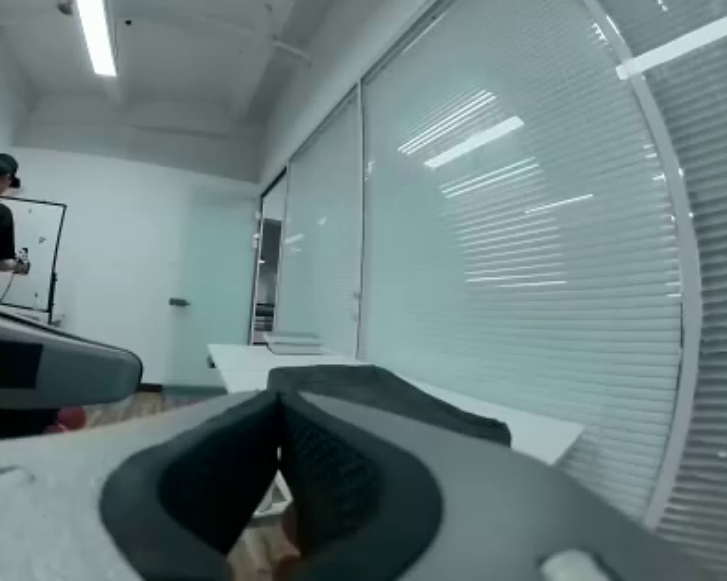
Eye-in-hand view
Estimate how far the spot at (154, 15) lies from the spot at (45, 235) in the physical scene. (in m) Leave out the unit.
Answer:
2.136
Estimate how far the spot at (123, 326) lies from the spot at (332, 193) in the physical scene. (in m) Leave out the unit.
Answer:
2.487
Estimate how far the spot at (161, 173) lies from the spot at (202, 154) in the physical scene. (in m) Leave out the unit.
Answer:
0.552
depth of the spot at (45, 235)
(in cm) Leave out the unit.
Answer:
125.1
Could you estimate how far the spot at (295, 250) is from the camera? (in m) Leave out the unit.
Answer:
2.022
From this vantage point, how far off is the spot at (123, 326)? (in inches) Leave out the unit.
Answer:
84.9
